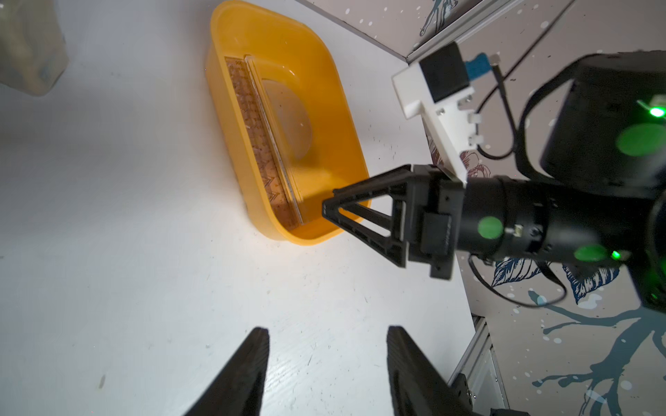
**Where along the depth axis is the half-round protractor at x=292, y=118, counting from the camera? Roughly is fine.**
13 in

**For this image, determine the depth of the point at x=295, y=183. Roughly is fine.**
12 in

**Who's farther from the camera here, the pinkish stencil ruler at x=259, y=140 or the point at x=340, y=279?**
the point at x=340, y=279

**Compare the depth of the point at x=470, y=35 and the point at x=175, y=61; which is closer to the camera?**
the point at x=175, y=61

**Would the point at x=349, y=201 be farther from the viewpoint than the point at x=218, y=222?**
no

**Depth of the point at x=275, y=92 from the viewer? Roughly is fine.**
13 in

**Find the distance between the half-round protractor at x=292, y=118 and the pinkish stencil ruler at x=259, y=140. Roughly is fine.**
3 in

